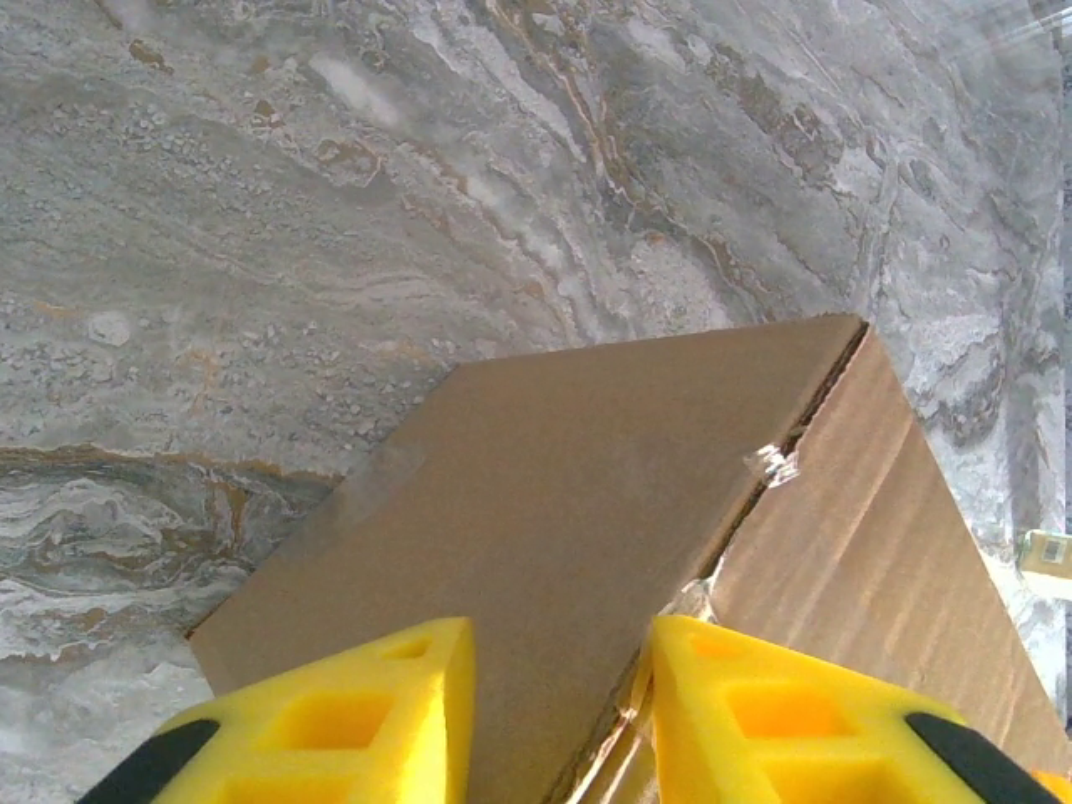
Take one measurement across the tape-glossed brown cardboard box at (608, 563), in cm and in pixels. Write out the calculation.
Physical size ≈ 20.1 cm
Edge pixels: (243, 586), (972, 542)
Size in the image = √((972 - 243)² + (586 - 542)²) = 730 px
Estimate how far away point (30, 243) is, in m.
0.180
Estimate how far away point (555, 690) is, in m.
0.094
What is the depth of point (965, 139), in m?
0.494
